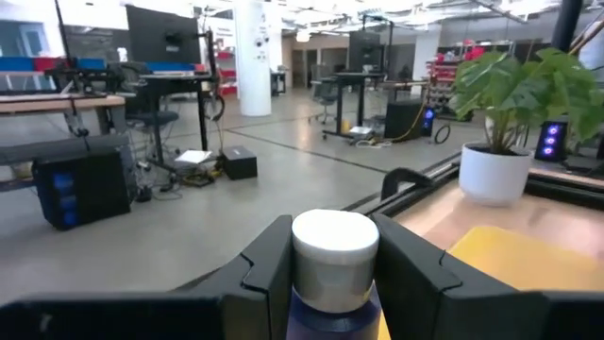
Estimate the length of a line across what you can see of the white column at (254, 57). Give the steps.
Physical size ~ 51.1 cm
Opposite edges: (236, 58), (267, 57)
Size in pixels = sqrt((267 - 236)**2 + (58 - 57)**2) = 31 px
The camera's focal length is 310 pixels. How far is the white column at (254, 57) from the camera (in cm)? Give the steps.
Distance = focal length * physical size / size in pixels = 310 * 51.1 / 31 = 511.0 cm
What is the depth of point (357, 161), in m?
3.416
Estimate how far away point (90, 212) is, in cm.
207.1
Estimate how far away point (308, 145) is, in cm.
402.6
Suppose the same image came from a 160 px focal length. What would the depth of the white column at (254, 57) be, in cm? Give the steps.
Distance = focal length * physical size / size in pixels = 160 * 51.1 / 31 = 263.7 cm
